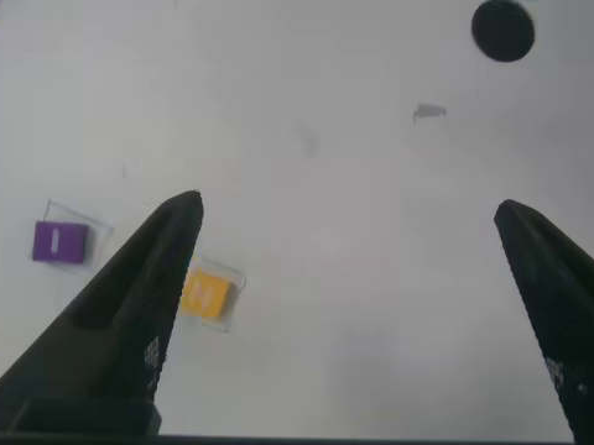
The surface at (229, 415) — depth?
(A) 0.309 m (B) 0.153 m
(A) 0.309 m

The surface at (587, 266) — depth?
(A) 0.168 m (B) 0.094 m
(B) 0.094 m

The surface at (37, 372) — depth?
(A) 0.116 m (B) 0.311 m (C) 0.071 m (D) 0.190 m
(C) 0.071 m

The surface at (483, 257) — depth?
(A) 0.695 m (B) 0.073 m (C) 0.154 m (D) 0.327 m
(D) 0.327 m

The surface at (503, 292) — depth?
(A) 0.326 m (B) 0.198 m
(A) 0.326 m

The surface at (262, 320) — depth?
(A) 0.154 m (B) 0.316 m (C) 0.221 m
(B) 0.316 m

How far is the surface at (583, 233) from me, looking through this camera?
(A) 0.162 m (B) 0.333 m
(B) 0.333 m

